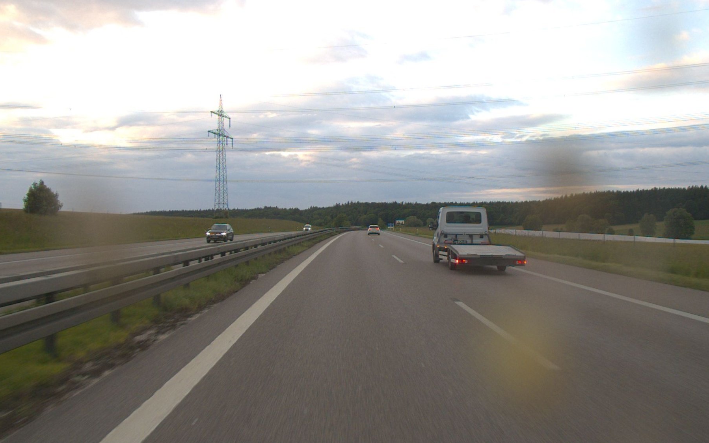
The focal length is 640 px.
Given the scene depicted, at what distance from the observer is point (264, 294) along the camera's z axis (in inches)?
539

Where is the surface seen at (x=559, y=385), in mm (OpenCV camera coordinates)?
(1963, 1498, 6082)

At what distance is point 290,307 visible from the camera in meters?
11.6

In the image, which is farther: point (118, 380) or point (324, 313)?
point (324, 313)

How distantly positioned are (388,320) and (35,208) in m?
61.9

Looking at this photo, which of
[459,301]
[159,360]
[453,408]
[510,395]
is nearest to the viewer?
[453,408]

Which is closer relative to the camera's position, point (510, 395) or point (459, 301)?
point (510, 395)

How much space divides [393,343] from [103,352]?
11.6ft

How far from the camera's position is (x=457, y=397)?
5.67 metres

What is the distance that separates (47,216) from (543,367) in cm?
6533

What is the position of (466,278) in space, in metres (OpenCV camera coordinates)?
(3.16, 1.55, 18.01)

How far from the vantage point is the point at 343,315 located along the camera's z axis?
1062 cm

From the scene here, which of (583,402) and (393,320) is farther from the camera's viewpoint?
(393,320)

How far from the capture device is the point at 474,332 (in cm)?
915

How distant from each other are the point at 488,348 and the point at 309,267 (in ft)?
47.6

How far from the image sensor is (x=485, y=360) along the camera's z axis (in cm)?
720

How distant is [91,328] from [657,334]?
7854mm

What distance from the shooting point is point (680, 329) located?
955 cm

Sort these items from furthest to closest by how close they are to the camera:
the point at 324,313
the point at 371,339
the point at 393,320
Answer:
1. the point at 324,313
2. the point at 393,320
3. the point at 371,339

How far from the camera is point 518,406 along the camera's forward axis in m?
5.38

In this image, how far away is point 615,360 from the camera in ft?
23.9

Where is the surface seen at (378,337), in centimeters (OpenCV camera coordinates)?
(32, 150, 866)

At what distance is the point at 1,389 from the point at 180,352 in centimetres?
223
